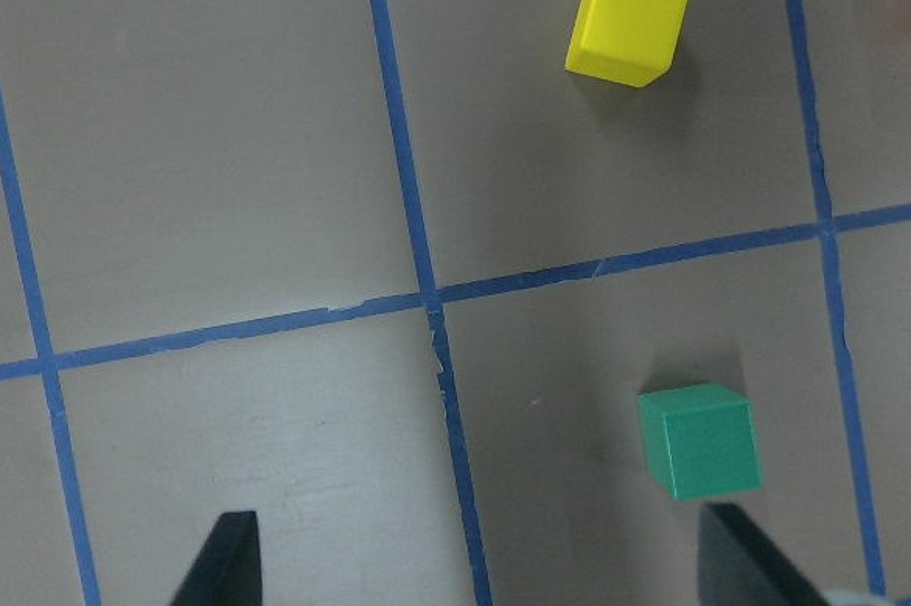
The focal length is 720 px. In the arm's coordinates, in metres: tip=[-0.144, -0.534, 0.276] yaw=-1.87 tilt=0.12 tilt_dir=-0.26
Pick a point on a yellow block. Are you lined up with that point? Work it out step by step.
Yellow block: at (633, 5)
Where the gripper would land: (444, 365)
Offset right in the picture ≈ 0.101 m
Offset up in the picture ≈ 0.194 m
Picture right, in the arm's axes = (cos(yaw), sin(yaw)) = (cos(-1.87), sin(-1.87)) = (-0.295, -0.956)
Picture up, in the arm's axes = (-sin(yaw), cos(yaw)) = (0.956, -0.295)
Move = offset right × picture right + offset up × picture up = 0.101 × (-0.295, -0.956) + 0.194 × (0.956, -0.295) = (0.156, -0.154) m
Goal = tip + move = (-0.144, -0.534) + (0.156, -0.154) = (0.012, -0.688) m
Length of the move = √(0.156² + (-0.154)²) = 0.219 m
Lined up (within 0.02 m)? 0.219 ≥ 0.02, so no
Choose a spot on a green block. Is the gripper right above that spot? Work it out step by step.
Green block: at (698, 432)
Where the gripper would land: (444, 365)
Offset right in the picture ≈ 0.133 m
Offset up in the picture ≈ -0.032 m
Picture right, in the arm's axes = (cos(yaw), sin(yaw)) = (cos(-1.87), sin(-1.87)) = (-0.295, -0.956)
Picture up, in the arm's axes = (-sin(yaw), cos(yaw)) = (0.956, -0.295)
Move = offset right × picture right + offset up × picture up = 0.133 × (-0.295, -0.956) + (-0.032) × (0.956, -0.295) = (-0.070, -0.118) m
Goal = tip + move = (-0.144, -0.534) + (-0.070, -0.118) = (-0.214, -0.652) m
Length of the move = √((-0.070)² + (-0.118)²) = 0.137 m
Lined up (within 0.02 m)? 0.137 ≥ 0.02, so no
